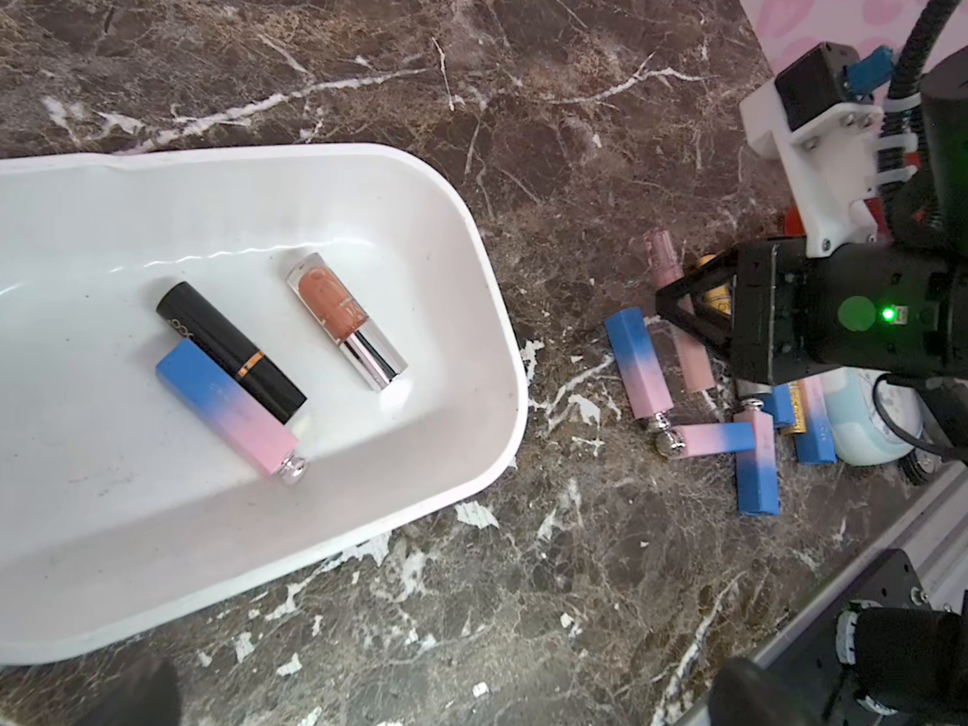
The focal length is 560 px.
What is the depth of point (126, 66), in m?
0.301
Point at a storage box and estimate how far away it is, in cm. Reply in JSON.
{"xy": [469, 284], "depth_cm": 29.3}
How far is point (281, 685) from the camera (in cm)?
25.7
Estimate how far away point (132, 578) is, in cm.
23.7
